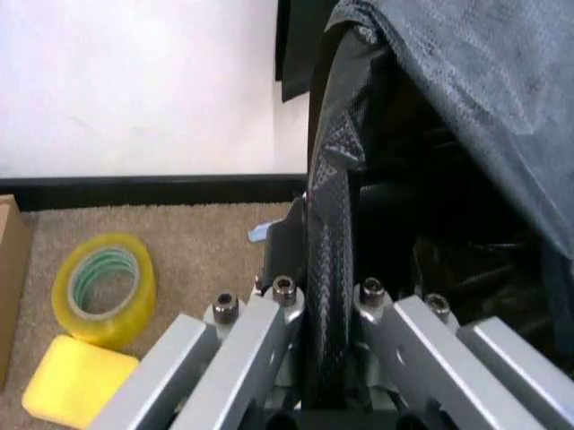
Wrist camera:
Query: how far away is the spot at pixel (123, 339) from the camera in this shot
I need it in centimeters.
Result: 38.2 cm.
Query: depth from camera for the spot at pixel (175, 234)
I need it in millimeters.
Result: 490 mm.
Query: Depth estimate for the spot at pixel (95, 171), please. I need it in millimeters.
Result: 448 mm.
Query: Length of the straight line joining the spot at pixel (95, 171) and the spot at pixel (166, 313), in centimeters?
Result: 20.2 cm.
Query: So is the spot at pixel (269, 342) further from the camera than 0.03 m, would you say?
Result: Yes.
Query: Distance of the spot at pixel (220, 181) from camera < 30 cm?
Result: No.
